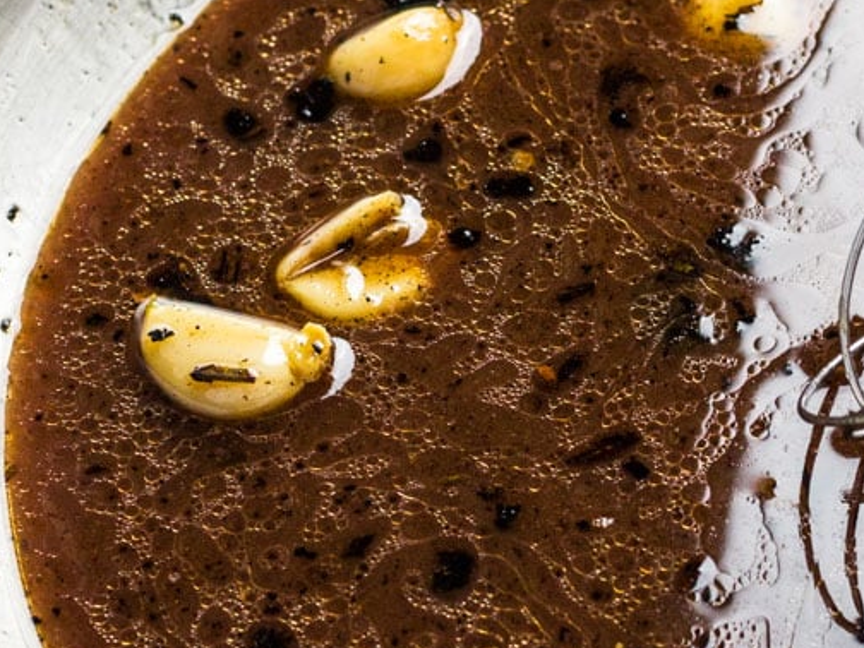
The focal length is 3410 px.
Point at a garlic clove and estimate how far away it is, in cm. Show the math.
Location: (232, 359)
Edge pixels: (136, 343), (347, 374)
Size in pixels = sqrt((347 - 136)^2 + (374 - 343)^2) = 213 px
Real size: about 2.9 cm
Distance from the camera = focal length * real size / size in pixels = 3410 * 2.9 / 213 = 46.4 cm
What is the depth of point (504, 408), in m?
0.466
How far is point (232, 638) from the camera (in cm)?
45.1
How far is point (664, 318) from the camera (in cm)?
47.3
